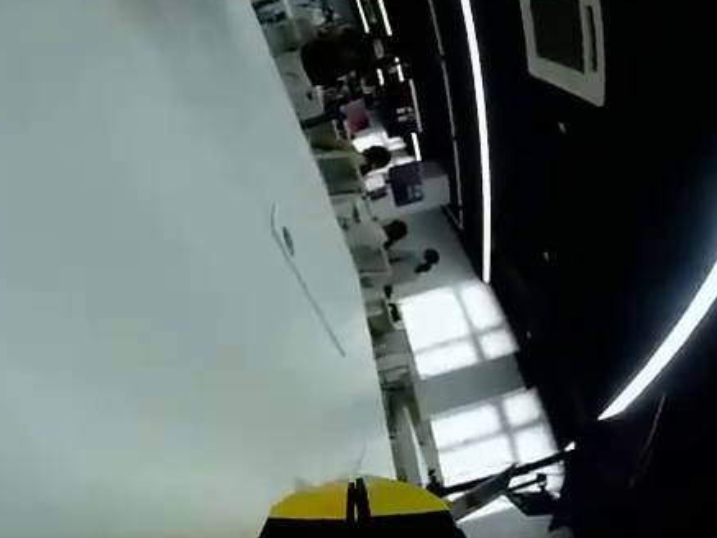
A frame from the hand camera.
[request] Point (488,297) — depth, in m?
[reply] 5.852m.
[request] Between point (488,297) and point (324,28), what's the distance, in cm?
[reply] 503.6cm.
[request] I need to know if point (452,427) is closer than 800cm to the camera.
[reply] Yes.
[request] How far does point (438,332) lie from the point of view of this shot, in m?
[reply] 5.599m.
